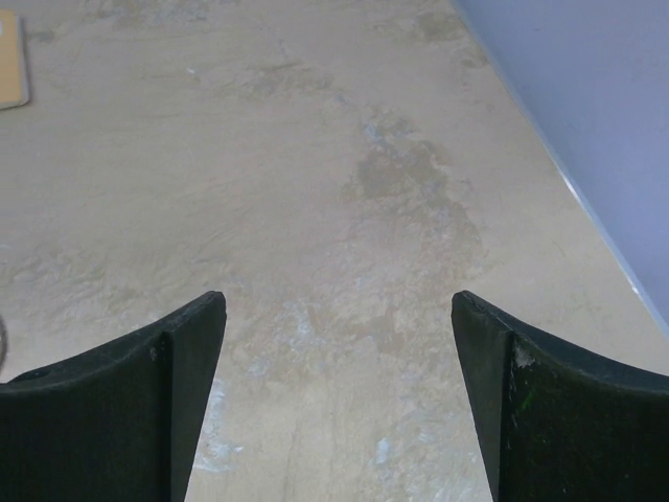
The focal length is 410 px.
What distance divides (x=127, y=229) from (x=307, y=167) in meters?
0.149

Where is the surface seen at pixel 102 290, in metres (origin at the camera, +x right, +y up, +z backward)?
(-0.170, -0.024, -0.290)

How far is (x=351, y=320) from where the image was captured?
30.2 cm

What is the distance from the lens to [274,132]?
355mm

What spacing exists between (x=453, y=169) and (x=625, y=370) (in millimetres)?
302

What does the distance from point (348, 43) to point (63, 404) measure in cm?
41.6

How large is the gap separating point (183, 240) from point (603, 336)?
33.5 cm

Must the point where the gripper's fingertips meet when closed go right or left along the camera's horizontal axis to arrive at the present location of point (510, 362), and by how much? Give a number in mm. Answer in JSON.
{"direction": "right", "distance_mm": 42}

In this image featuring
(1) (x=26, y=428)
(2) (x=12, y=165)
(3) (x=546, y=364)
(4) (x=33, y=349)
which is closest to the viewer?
(1) (x=26, y=428)

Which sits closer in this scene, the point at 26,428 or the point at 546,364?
the point at 26,428

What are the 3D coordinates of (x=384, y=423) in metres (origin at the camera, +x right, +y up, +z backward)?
(0.029, -0.113, -0.279)

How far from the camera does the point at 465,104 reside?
1.285 feet

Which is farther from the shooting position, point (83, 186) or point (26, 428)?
point (83, 186)

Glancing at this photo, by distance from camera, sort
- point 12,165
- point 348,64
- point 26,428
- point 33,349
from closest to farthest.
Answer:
point 26,428 → point 33,349 → point 12,165 → point 348,64

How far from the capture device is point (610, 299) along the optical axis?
33.3 centimetres

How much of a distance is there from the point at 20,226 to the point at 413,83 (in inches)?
13.85

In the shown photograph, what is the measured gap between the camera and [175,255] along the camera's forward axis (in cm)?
30.5

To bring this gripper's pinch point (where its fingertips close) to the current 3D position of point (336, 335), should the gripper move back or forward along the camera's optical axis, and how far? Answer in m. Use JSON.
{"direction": "forward", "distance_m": 0.147}

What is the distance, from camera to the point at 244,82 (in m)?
0.371

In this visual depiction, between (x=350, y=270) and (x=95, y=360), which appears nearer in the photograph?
(x=95, y=360)

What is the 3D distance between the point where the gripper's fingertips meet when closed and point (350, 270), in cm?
16.7

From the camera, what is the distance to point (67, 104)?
342 mm

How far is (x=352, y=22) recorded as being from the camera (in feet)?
1.363

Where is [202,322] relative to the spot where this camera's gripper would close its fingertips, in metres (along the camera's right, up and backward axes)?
(-0.041, -0.004, 0.025)

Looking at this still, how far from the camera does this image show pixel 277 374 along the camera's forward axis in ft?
0.927

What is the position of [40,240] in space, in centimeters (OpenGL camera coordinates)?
(-22.1, 1.2, -29.7)

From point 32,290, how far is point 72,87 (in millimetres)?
182
